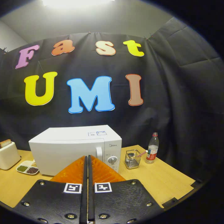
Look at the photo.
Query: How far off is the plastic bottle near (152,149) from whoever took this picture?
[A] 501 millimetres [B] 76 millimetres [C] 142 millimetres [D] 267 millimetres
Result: [A] 501 millimetres
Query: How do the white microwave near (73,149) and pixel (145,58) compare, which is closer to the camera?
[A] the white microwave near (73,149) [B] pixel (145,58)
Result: [A] the white microwave near (73,149)
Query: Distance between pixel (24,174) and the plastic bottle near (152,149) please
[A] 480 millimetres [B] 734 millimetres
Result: [B] 734 millimetres
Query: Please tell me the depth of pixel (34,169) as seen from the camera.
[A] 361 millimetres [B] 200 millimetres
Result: [A] 361 millimetres
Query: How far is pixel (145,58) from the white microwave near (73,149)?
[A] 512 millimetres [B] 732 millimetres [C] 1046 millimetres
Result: [C] 1046 millimetres
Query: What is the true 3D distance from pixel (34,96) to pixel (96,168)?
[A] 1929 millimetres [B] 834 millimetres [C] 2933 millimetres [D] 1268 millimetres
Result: [B] 834 millimetres
